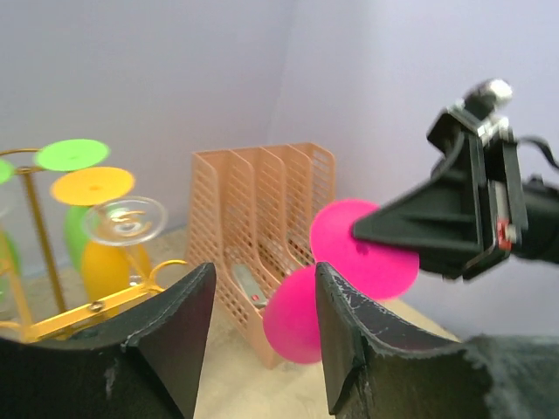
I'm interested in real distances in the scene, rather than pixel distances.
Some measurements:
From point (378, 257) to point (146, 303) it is 16.2 cm.
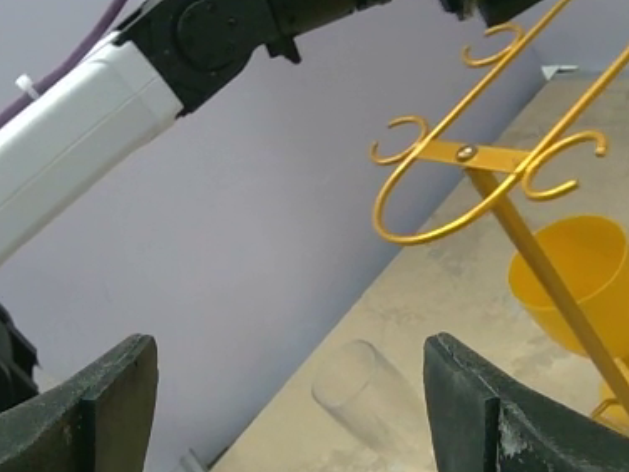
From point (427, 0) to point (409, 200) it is 25.9 cm.
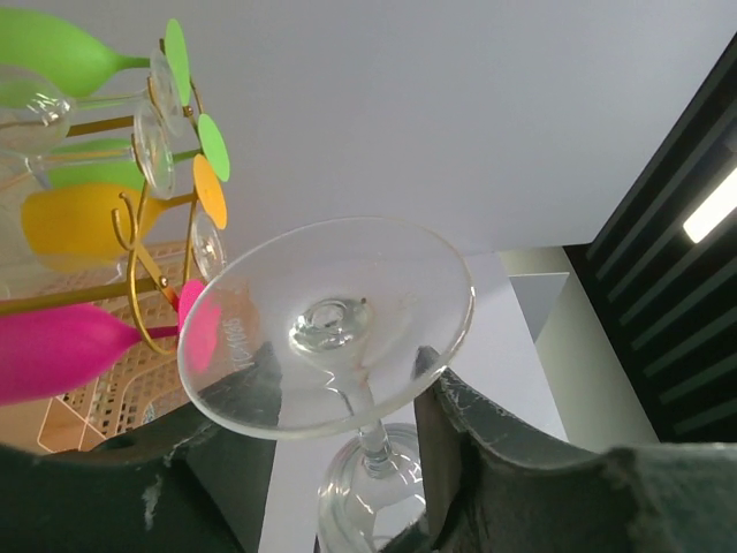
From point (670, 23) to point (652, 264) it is 168.6 cm.
